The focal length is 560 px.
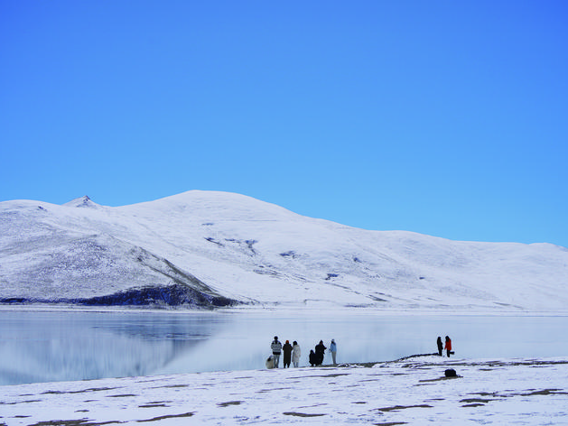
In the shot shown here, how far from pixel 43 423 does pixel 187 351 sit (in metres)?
25.8

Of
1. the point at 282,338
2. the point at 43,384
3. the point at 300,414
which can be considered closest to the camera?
the point at 300,414

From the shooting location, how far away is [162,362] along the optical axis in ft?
113

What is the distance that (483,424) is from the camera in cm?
1171

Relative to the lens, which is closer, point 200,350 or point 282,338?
point 200,350

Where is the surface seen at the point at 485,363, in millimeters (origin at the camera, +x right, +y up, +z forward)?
(10647, -7973, 29406)

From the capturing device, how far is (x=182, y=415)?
50.5 feet

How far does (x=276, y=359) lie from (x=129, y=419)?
57.0ft

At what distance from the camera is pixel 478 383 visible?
19.8 meters

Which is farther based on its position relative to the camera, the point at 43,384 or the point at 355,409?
the point at 43,384

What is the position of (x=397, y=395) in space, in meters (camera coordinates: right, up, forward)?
(3.60, -5.80, 17.60)

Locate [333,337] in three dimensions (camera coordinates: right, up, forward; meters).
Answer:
(4.86, -12.20, 54.48)

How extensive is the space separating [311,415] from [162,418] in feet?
13.3

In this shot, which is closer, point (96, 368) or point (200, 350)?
point (96, 368)

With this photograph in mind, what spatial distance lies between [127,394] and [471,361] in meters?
19.7

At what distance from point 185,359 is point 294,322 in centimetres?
4421

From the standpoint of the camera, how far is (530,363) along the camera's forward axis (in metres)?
28.1

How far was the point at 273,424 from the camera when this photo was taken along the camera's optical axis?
13.4 meters

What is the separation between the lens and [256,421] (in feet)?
46.2

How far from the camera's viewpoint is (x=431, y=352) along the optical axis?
42090mm

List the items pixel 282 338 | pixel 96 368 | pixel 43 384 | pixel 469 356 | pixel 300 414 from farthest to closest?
pixel 282 338 → pixel 469 356 → pixel 96 368 → pixel 43 384 → pixel 300 414

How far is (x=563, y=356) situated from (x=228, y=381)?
24.9 m

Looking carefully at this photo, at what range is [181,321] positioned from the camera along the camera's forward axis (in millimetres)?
78273
